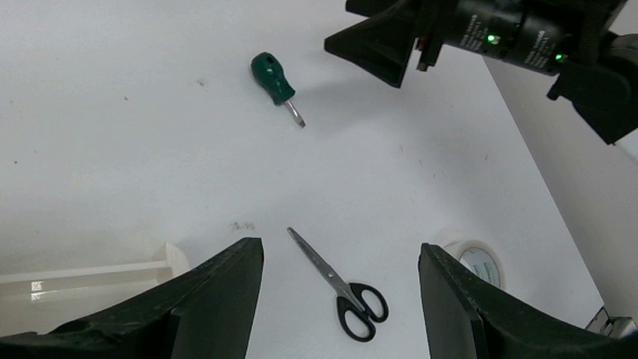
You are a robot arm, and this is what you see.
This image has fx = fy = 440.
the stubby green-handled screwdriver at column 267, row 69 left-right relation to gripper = left
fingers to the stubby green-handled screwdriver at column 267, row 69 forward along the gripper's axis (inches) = 14
